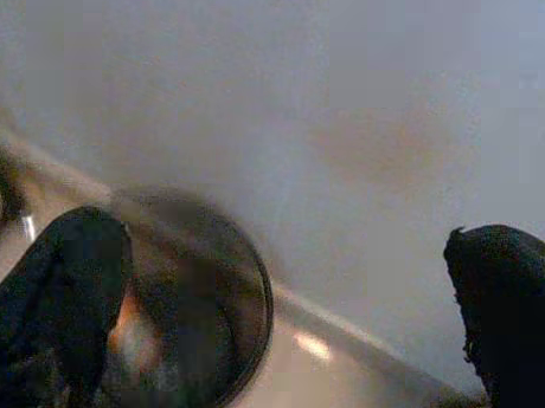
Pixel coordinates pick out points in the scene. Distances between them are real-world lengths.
From the spot at pixel (12,211) to the spot at pixel (7,201) it is 19 millimetres.
The distance from the camera to the spot at pixel (260,251) comes out to 529 millimetres.
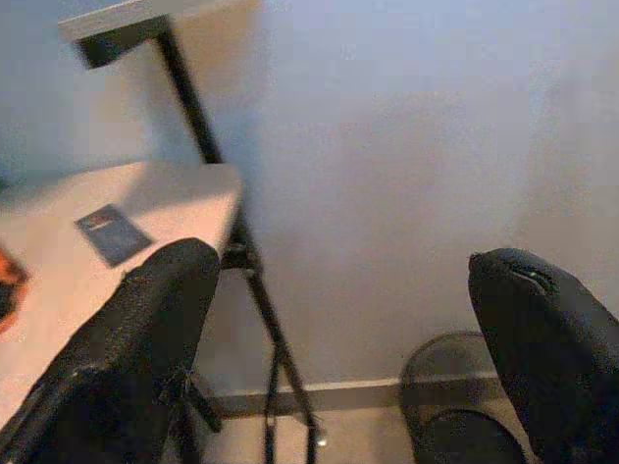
From the spot at pixel (268,310) to the spot at pixel (281,168) it is 228 millimetres.
The distance from the camera to the spot at pixel (281,168) comes out to 550 millimetres.
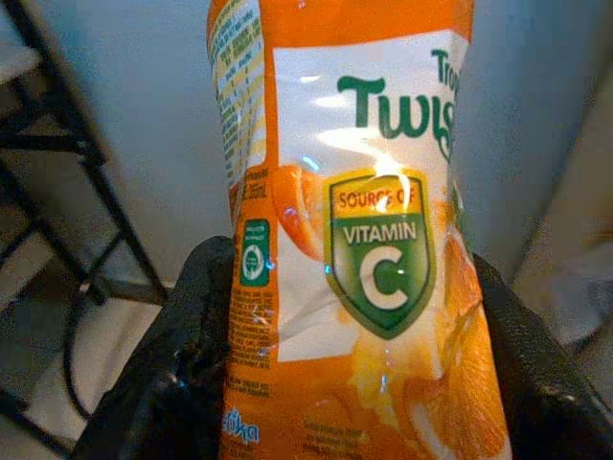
From the spot at pixel (405,46) to the spot at pixel (234,106) it is 32 millimetres.
The distance from the camera to the spot at pixel (327,255) comes out to 60 millimetres.
